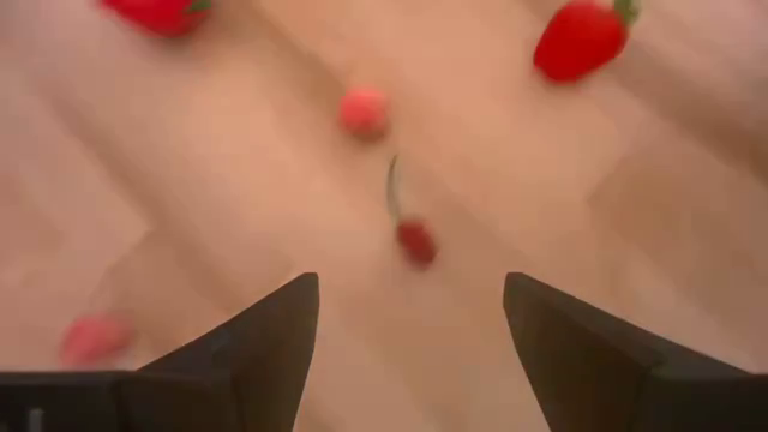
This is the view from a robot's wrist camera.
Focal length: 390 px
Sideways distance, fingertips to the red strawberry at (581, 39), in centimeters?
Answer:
Right: 9 centimeters
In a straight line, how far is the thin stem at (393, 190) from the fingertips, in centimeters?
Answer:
Around 11 centimeters
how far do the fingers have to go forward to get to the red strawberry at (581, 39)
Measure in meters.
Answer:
Around 0.12 meters
